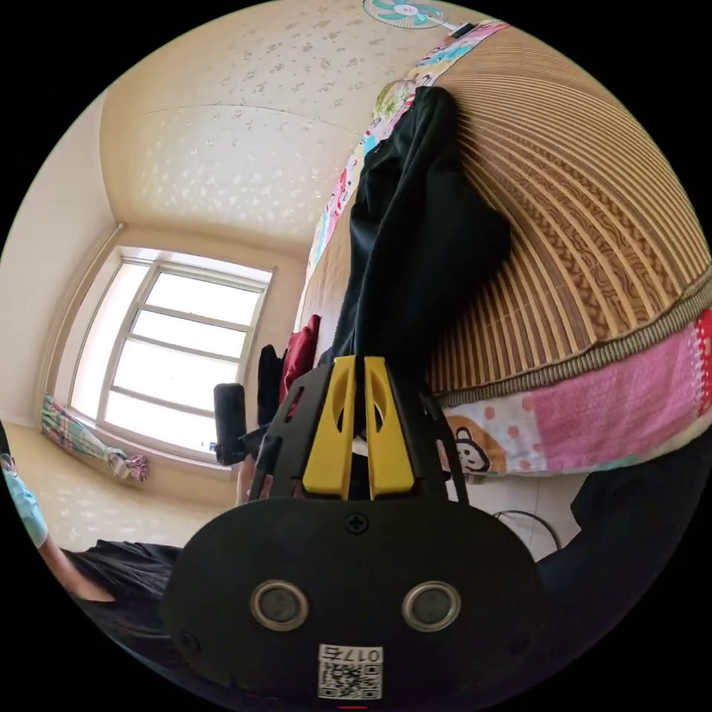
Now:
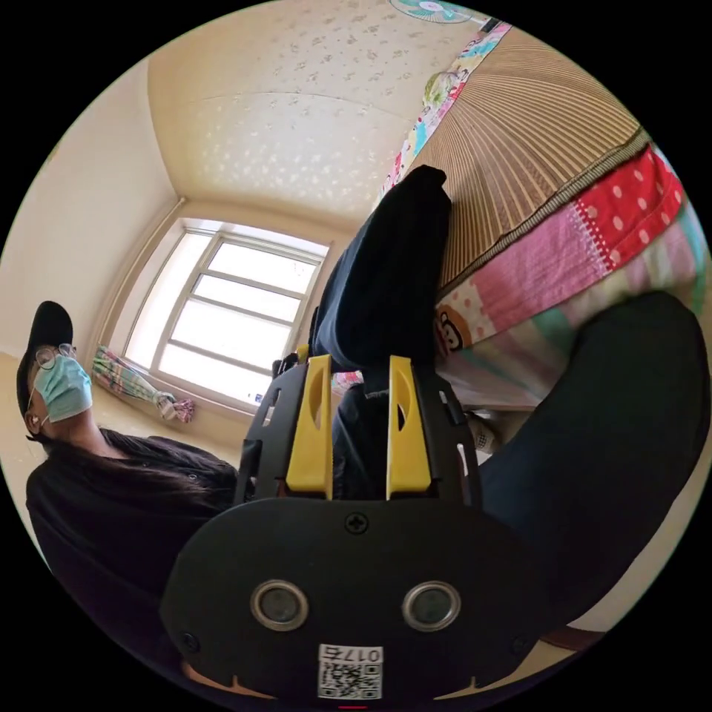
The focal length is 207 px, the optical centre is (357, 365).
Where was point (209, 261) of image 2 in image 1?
[147, 294]
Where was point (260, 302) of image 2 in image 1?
[203, 338]
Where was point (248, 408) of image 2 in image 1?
[204, 457]
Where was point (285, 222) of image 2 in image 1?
[225, 247]
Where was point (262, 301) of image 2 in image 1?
[205, 337]
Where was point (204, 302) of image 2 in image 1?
[144, 341]
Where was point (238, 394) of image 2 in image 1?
[191, 443]
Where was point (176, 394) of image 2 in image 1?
[127, 449]
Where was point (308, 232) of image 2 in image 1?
[250, 257]
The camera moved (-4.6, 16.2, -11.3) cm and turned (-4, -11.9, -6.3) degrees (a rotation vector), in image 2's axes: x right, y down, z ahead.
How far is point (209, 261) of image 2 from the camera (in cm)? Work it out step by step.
In image 1: (147, 294)
Lens distortion: too large to triangulate
Estimated depth ≈ 214.8 cm
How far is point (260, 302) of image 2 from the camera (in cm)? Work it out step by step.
In image 1: (203, 338)
Lens distortion: too large to triangulate
Estimated depth ≈ 225.4 cm
